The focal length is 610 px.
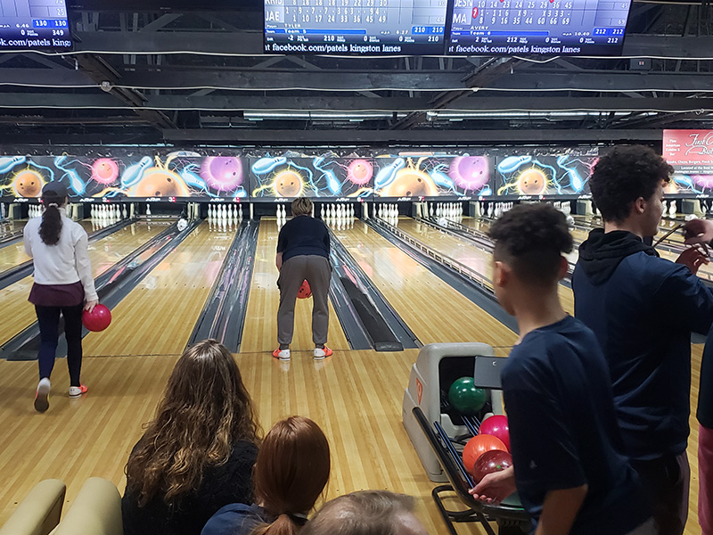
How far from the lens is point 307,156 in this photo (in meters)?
11.1

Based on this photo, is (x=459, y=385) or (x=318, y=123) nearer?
(x=459, y=385)

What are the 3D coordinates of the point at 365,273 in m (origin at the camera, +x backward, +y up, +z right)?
(-6.83, -0.07, 0.11)

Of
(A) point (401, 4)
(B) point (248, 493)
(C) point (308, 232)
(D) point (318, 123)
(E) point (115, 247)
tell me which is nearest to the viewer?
(B) point (248, 493)

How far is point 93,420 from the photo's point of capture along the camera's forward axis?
2975 mm

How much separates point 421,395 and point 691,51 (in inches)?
117

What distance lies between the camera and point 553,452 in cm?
92

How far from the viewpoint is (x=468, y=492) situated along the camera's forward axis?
5.76 feet

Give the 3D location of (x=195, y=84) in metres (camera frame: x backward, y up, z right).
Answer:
(-4.65, 1.40, -1.23)

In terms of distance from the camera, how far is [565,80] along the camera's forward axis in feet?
16.9

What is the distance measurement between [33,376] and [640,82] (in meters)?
5.07

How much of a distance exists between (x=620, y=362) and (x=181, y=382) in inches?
40.3

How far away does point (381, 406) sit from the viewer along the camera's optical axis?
3.18 m

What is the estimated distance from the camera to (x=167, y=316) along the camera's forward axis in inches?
198

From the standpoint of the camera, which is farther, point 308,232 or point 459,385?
point 308,232

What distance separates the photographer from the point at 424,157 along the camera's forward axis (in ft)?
36.3

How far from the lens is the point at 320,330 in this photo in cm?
392

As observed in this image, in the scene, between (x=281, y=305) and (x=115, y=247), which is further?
(x=115, y=247)

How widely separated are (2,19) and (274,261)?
482 cm

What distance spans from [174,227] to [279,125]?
101 inches

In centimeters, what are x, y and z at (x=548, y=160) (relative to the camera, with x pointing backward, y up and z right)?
(-1144, 201, 362)

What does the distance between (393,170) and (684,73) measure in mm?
6387

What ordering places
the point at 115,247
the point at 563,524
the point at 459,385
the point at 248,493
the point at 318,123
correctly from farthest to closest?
the point at 318,123 → the point at 115,247 → the point at 459,385 → the point at 248,493 → the point at 563,524
